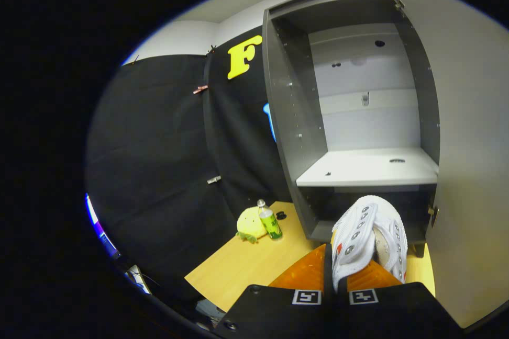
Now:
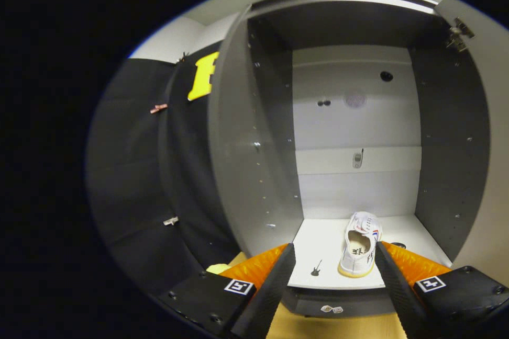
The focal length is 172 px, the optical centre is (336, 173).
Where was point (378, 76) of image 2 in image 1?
[373, 43]
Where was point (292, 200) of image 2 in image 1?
[318, 132]
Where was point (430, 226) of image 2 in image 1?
[428, 148]
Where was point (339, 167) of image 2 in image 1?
[352, 106]
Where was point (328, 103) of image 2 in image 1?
[339, 64]
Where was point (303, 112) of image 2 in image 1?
[322, 72]
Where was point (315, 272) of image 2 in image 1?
[329, 173]
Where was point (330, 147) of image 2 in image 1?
[344, 94]
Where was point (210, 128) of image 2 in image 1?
[265, 71]
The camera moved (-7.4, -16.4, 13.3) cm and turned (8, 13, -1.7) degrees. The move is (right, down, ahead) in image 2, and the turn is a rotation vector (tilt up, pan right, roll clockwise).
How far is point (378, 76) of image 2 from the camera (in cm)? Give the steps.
In image 1: (373, 43)
Lens distortion: too large to triangulate
Depth by eye ≈ 38.2 cm
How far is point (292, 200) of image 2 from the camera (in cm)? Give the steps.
In image 1: (318, 132)
Lens distortion: too large to triangulate
Depth by eye ≈ 42.3 cm
